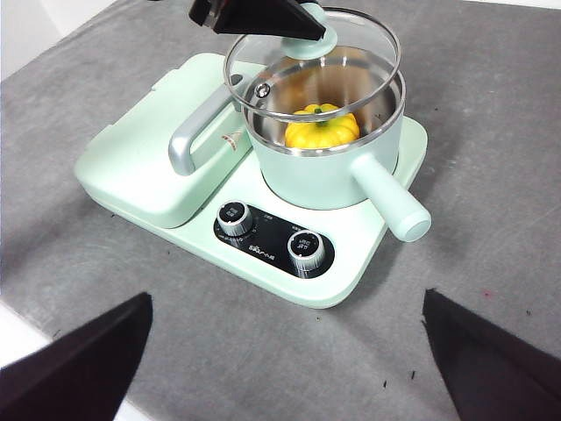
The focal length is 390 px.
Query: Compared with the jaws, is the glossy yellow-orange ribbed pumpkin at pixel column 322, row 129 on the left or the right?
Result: right
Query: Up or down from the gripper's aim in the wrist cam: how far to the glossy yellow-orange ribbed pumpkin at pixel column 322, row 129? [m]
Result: 0.003 metres up
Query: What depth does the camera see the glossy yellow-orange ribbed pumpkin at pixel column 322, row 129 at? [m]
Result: ~0.398 metres
